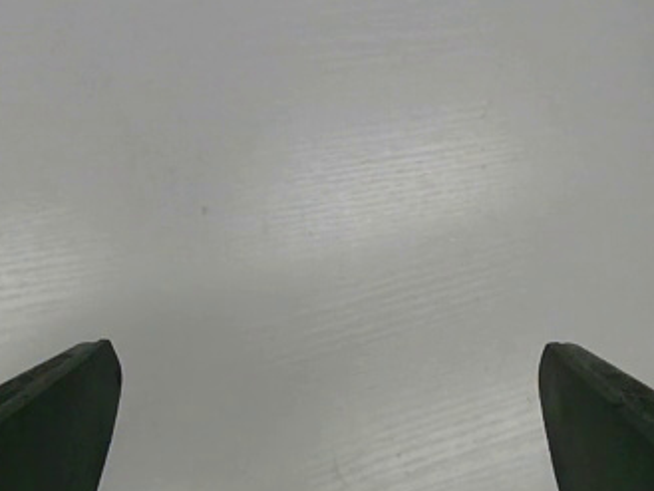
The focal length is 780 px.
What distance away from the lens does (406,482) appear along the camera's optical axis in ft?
1.197

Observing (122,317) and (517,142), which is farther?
(517,142)

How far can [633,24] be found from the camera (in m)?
0.424

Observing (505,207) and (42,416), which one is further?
(505,207)

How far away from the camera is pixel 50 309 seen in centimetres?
32.5

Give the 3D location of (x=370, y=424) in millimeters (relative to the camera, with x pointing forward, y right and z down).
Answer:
(362, 21, 84)

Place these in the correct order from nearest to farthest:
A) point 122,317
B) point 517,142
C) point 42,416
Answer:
point 42,416
point 122,317
point 517,142

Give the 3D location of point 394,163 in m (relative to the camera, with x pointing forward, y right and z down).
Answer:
(0.375, 0.033, -0.039)

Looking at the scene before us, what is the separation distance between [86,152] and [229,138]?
6.2 centimetres

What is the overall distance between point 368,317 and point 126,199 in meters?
0.121

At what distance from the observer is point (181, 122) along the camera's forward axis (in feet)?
1.139

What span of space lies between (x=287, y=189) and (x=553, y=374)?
231 mm

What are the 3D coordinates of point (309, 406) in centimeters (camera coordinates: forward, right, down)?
(35.4, -0.8, 7.4)

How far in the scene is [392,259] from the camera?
37.1 centimetres

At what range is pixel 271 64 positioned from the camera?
36.1 cm

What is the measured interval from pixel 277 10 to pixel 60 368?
270mm

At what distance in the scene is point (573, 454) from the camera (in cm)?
12.8

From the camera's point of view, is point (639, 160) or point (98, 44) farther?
point (639, 160)

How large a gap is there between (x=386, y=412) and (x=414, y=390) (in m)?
0.017

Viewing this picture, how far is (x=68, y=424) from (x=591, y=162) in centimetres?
34.4

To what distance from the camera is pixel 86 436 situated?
136mm

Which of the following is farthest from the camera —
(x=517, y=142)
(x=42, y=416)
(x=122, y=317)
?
(x=517, y=142)

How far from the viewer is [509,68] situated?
398 millimetres
